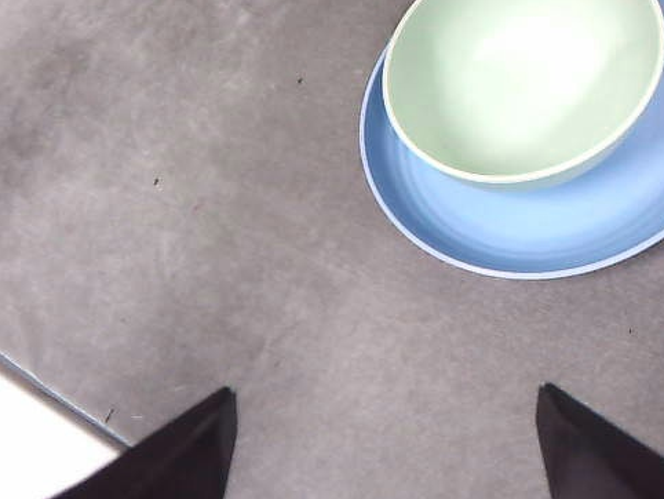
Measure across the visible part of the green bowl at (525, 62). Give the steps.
Physical size ≈ 13.9 cm
Edges: (387, 54), (662, 69)
Size in pixels = √((662 − 387)² + (69 − 54)²) = 275 px
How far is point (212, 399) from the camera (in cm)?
11.5
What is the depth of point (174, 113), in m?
0.45
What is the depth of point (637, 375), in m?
0.30
